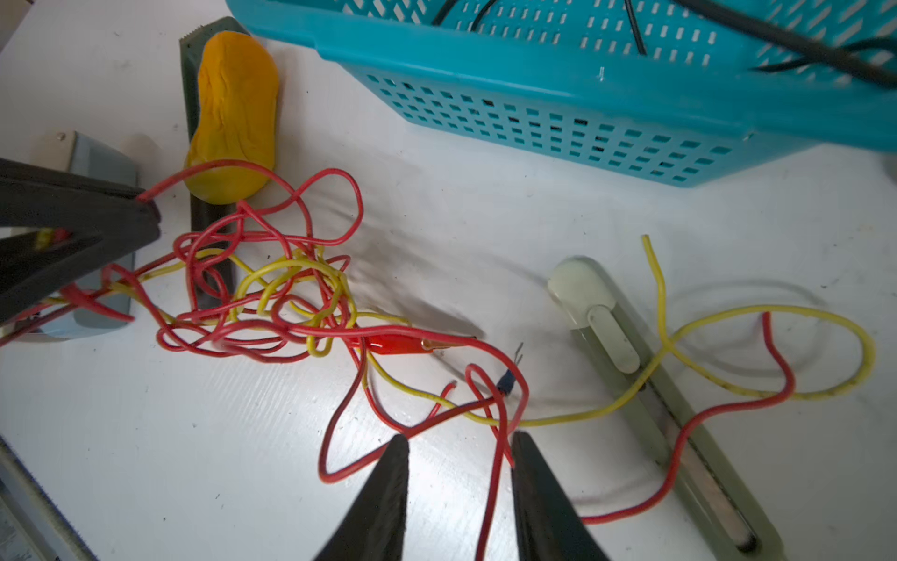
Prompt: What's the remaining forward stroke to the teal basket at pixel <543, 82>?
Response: About 4.3 centimeters.

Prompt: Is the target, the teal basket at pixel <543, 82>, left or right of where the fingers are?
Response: Right.

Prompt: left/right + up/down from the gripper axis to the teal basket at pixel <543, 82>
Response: 2.6 centimeters to the right, then 9.2 centimeters up.

